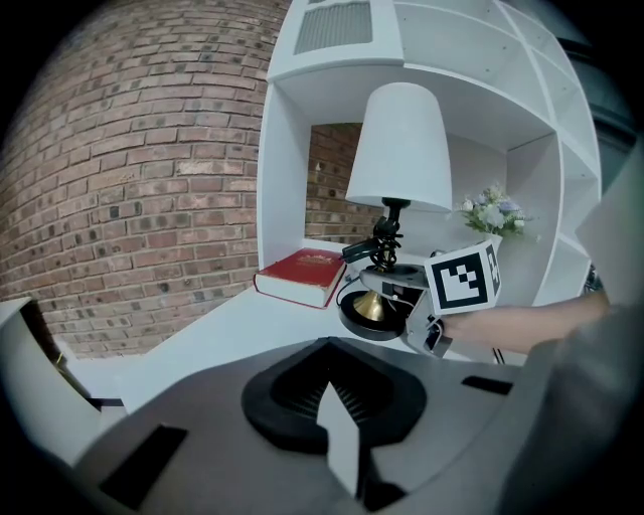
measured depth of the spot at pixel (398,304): 9.5 in
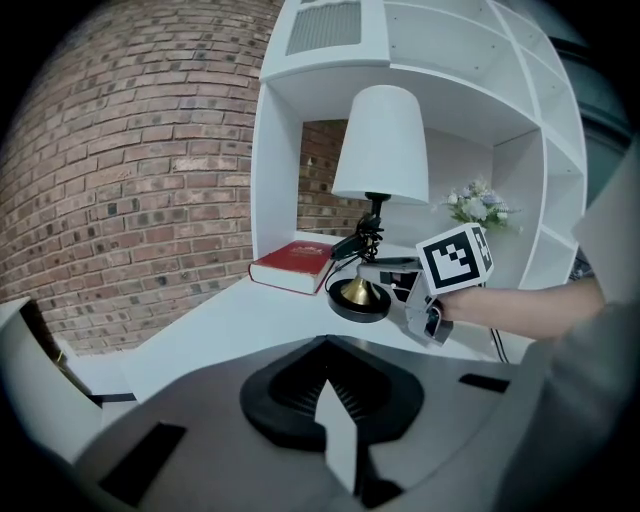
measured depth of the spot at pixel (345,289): 11.7 in
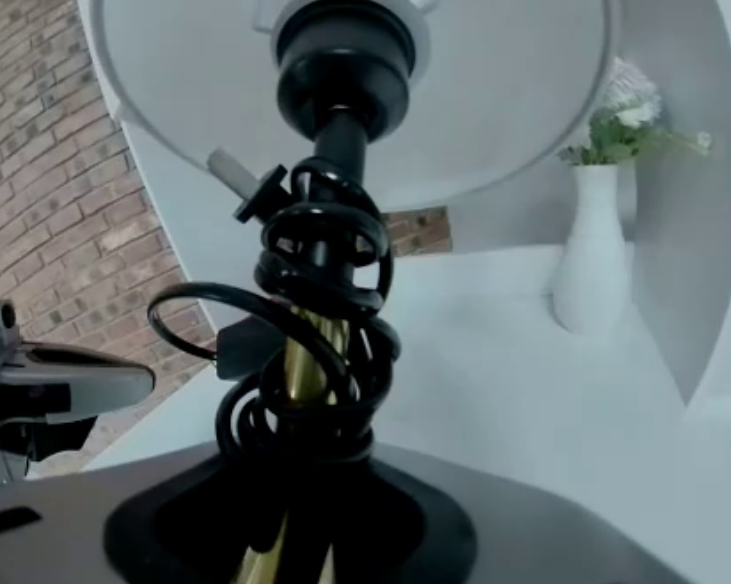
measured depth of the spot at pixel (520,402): 10.2 in
